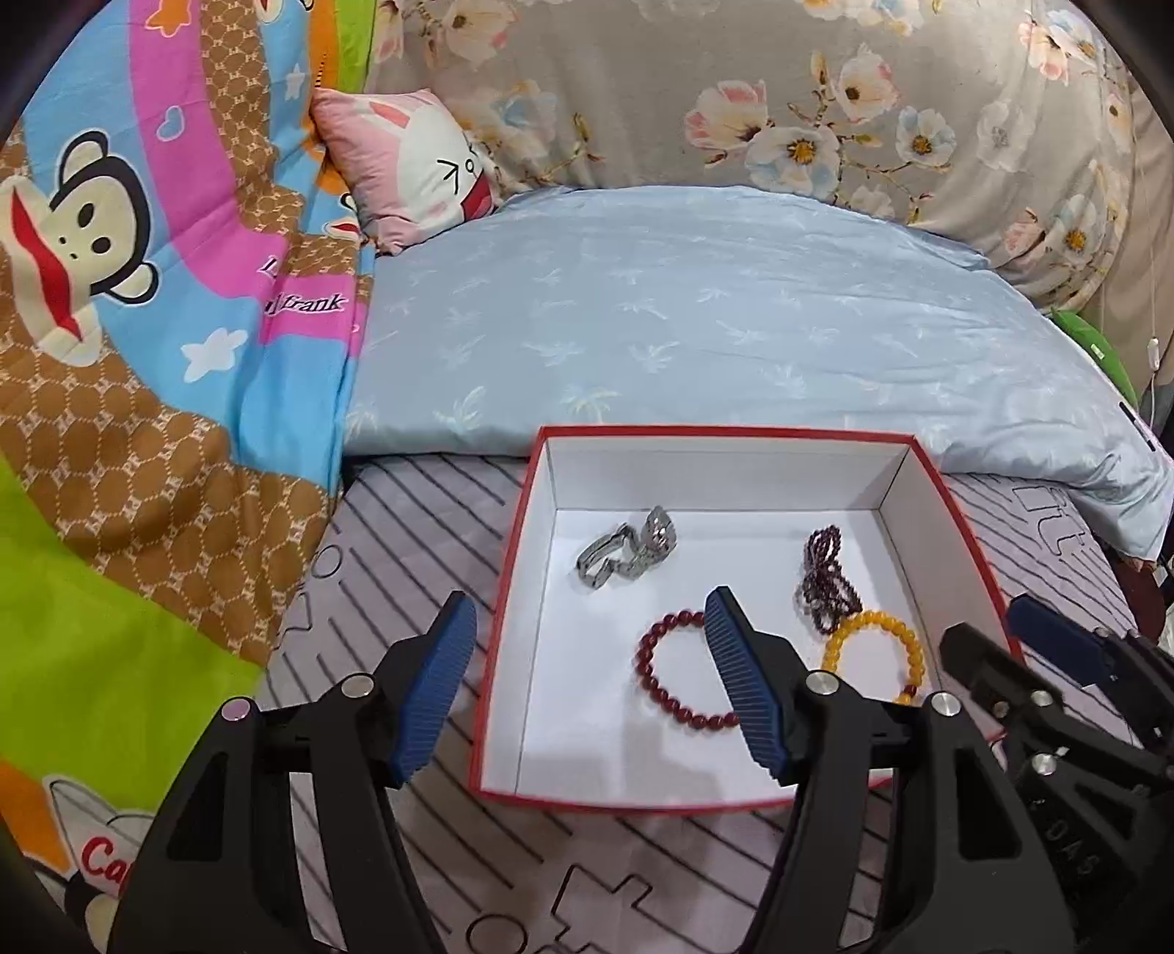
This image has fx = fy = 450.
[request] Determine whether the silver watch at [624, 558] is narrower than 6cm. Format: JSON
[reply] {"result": true}
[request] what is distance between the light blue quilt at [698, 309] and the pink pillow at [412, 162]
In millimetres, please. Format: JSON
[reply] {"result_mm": 563}
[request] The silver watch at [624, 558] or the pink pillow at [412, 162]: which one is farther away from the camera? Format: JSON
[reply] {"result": "pink pillow"}
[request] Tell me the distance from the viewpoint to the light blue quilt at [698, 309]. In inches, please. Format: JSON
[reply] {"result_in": 16.1}
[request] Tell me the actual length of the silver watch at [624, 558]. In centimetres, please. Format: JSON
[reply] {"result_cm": 6.0}
